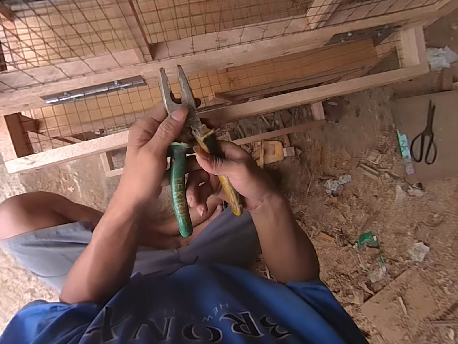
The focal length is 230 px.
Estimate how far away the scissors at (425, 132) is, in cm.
73.2
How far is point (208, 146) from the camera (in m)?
0.25
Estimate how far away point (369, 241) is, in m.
0.74
